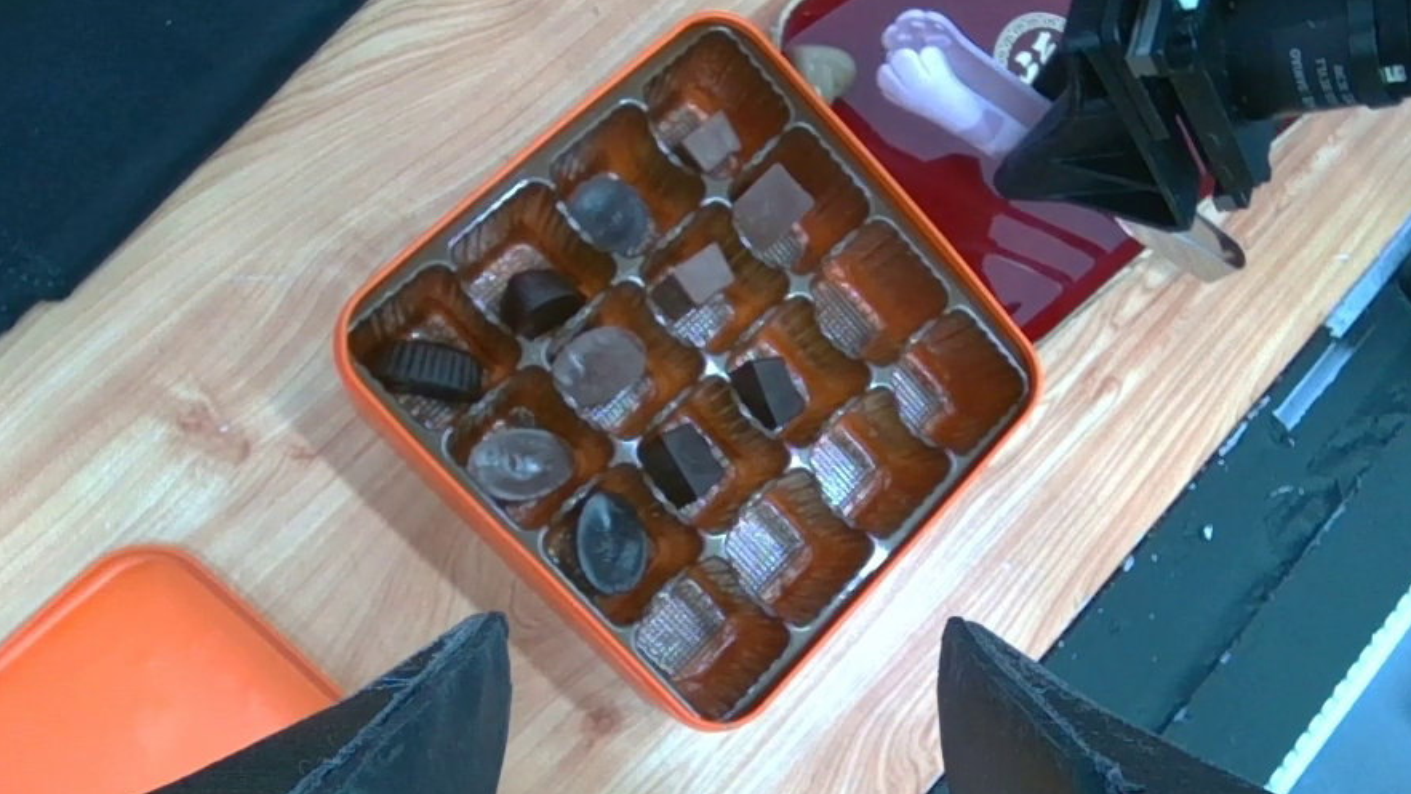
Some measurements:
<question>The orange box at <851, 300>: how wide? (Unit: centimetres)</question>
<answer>Measured across, the orange box at <851, 300> comes to 18.7 cm.</answer>
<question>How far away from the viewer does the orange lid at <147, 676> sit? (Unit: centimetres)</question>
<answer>The orange lid at <147, 676> sits 34.0 cm from the camera.</answer>
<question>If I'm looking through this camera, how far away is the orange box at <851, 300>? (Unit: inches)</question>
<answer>The distance between the lens and the orange box at <851, 300> is 15.3 in.</answer>
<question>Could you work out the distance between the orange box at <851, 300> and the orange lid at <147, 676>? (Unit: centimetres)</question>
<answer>The orange box at <851, 300> and the orange lid at <147, 676> are 27.6 cm apart.</answer>
